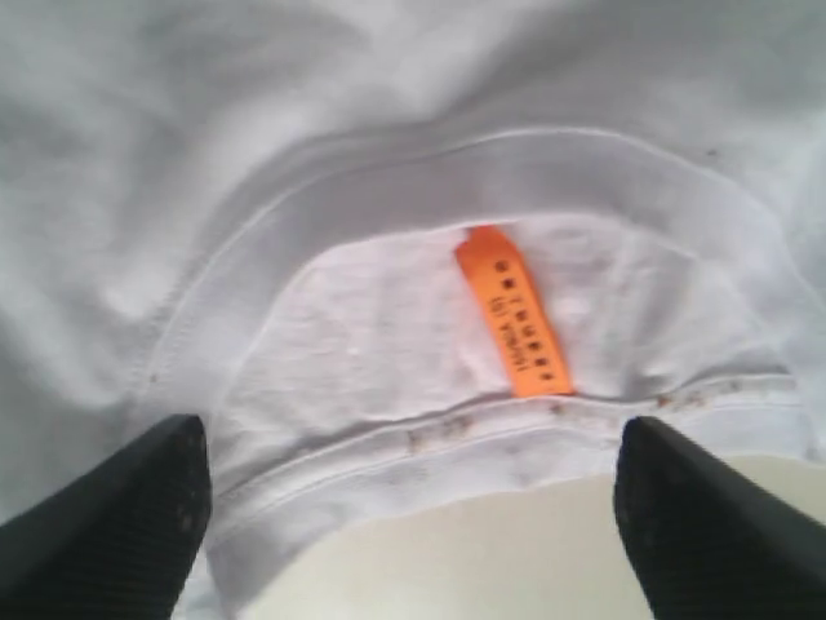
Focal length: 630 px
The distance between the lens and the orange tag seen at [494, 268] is 0.14 metres.
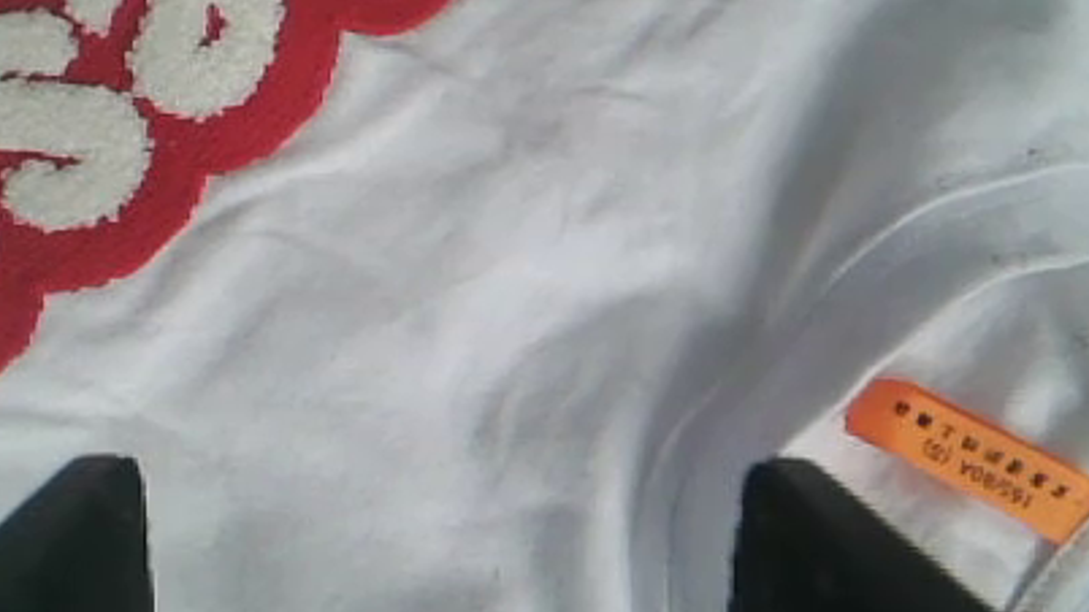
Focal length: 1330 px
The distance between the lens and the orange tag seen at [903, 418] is 0.25 metres.
